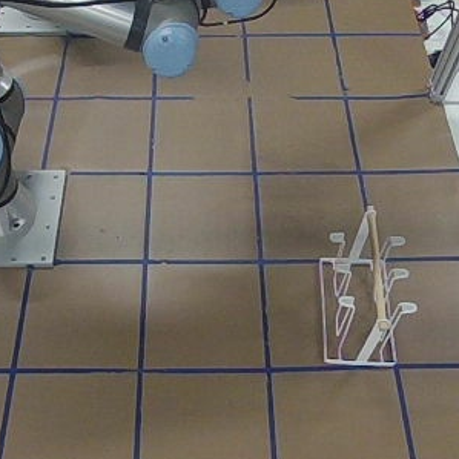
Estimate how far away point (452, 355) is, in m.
1.068
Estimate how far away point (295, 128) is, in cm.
137.0
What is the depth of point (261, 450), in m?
0.986
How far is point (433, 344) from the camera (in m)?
1.082
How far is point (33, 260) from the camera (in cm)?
117.7
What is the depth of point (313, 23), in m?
1.561
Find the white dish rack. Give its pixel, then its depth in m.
(363, 318), 1.107 m
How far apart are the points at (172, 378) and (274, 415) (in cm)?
19.7
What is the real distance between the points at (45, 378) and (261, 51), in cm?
102.0
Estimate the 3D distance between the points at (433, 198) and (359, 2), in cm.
71.2
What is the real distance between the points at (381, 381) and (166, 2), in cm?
73.6
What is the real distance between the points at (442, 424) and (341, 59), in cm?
98.0
